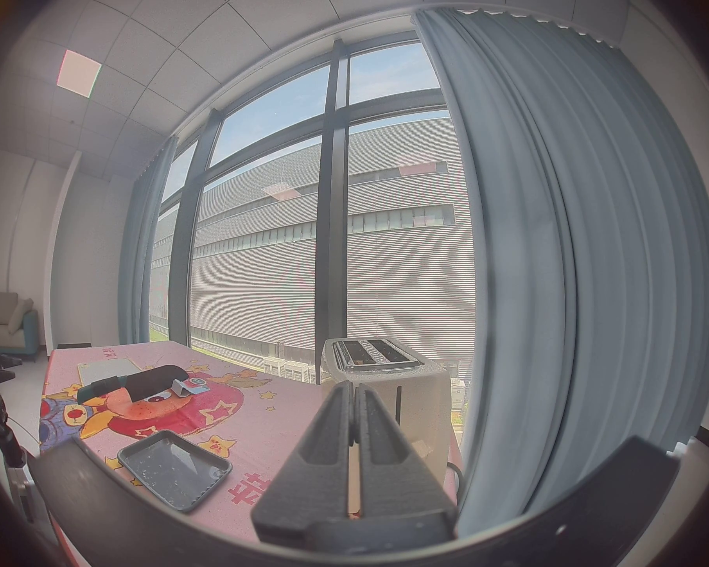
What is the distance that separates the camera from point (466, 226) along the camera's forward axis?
28.53 inches

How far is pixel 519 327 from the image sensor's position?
41.6cm

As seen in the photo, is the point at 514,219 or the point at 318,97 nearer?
the point at 514,219

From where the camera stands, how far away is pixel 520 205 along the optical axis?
0.424 m

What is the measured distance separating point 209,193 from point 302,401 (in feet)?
6.030

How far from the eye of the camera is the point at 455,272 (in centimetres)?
73.1

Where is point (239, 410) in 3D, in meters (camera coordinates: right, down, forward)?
(-0.231, 0.257, 0.336)

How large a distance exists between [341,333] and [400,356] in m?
0.647

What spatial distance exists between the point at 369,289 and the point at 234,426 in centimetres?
67.9

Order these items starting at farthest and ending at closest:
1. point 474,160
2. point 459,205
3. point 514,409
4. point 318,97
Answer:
point 318,97, point 459,205, point 474,160, point 514,409

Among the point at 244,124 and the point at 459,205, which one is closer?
the point at 459,205

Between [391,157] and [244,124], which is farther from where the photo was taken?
[244,124]

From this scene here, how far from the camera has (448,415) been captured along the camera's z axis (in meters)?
0.172

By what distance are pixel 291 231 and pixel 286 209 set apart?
0.150 m

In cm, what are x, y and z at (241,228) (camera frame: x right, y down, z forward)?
(-72.8, -35.0, 118.5)

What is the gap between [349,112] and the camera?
941 mm

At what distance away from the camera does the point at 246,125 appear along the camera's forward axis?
4.439 feet

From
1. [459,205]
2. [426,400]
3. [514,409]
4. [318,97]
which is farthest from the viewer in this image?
[318,97]

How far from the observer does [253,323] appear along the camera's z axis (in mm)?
1084

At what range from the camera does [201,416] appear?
0.287 m

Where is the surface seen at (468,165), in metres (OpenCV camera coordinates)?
(0.353, -0.365, 0.520)

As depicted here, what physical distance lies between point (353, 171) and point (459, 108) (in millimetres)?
559

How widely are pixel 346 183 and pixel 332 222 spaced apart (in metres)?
0.260
